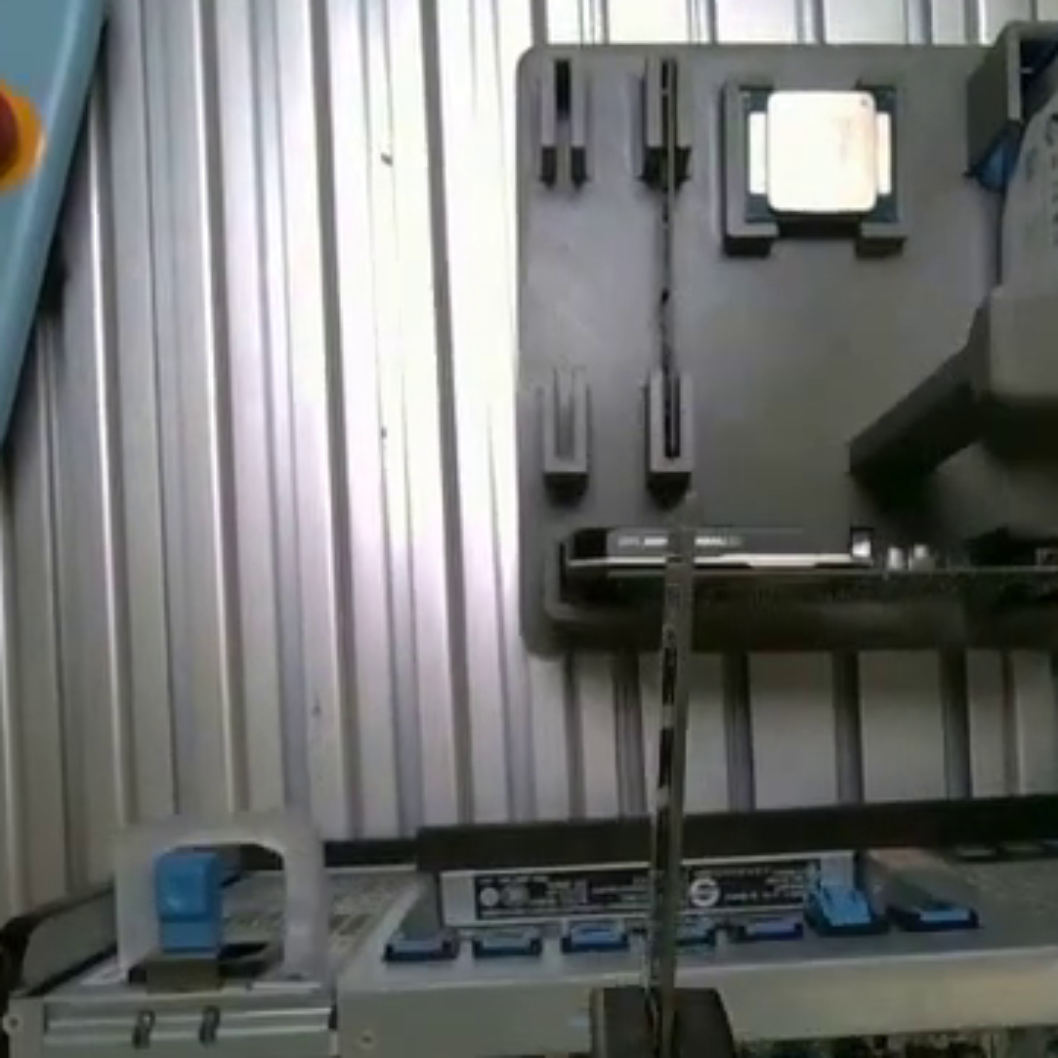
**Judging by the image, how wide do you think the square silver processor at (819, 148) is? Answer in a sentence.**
The physical width of the square silver processor at (819, 148) comes out to 50 mm.

